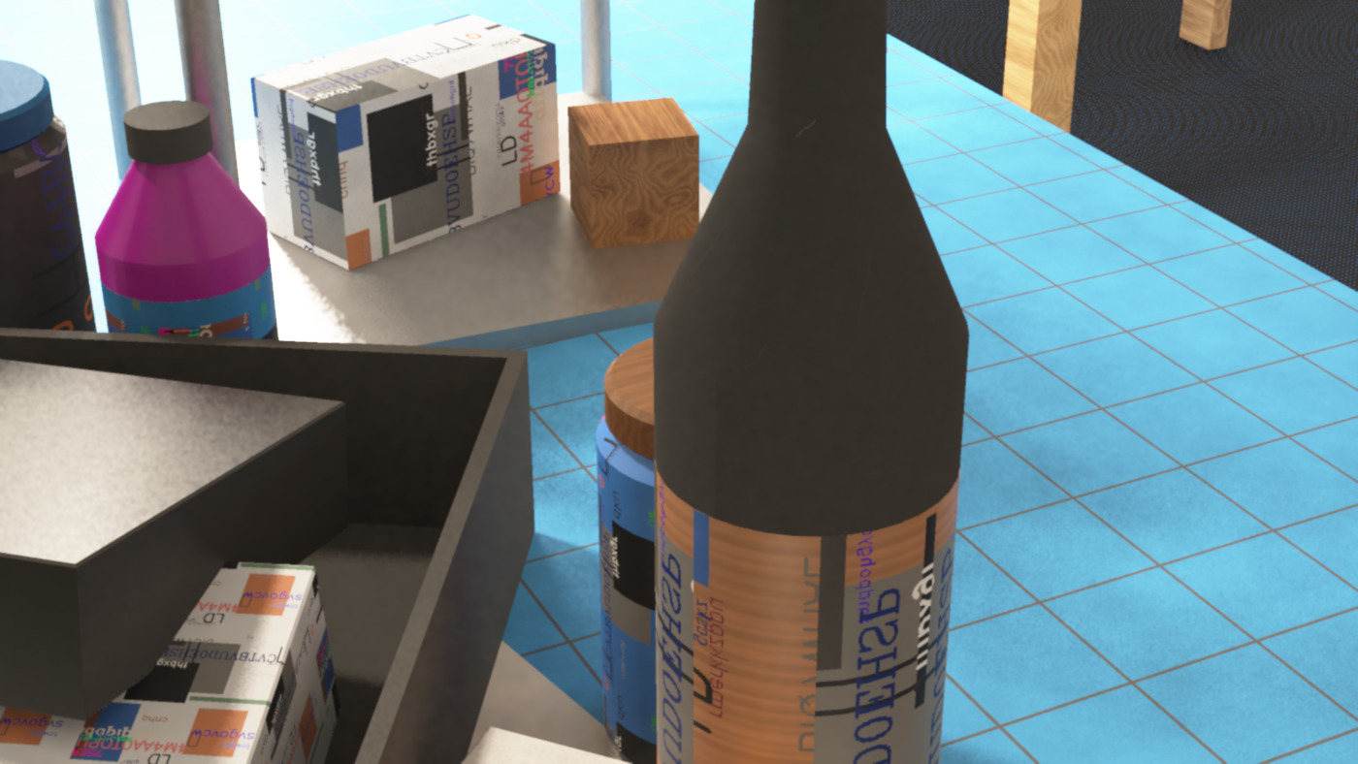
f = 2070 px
### How far into the scene is the box at pixel 406,138, counting from the camera?
94.0 cm

### How far is the cube at pixel 633,172 to the box at pixel 406,138?
10.5 cm

### quick q: the cube at pixel 633,172 under 44 cm from the cam?
No

### What is the depth value of point 766,637?
49.7 cm

### I'm trying to figure out if point 517,215 or point 1299,120 is closer to the camera. Which?
Point 517,215

### Distance of point 544,498 from the lens?
78.6 cm

